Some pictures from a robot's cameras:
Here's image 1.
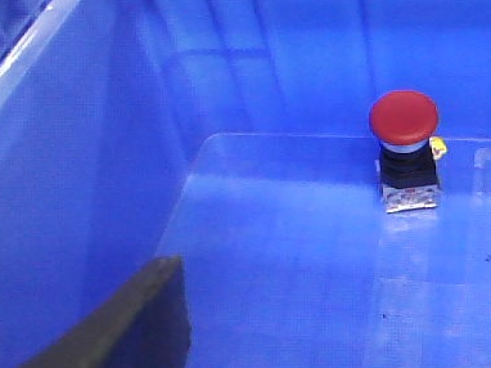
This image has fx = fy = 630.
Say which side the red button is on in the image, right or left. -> Right
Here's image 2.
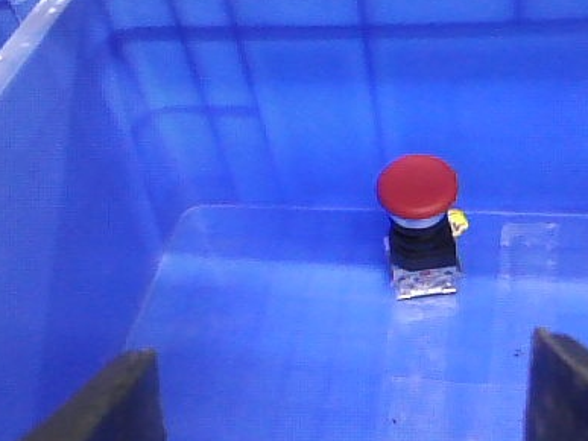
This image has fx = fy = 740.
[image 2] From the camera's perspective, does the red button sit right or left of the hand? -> Right
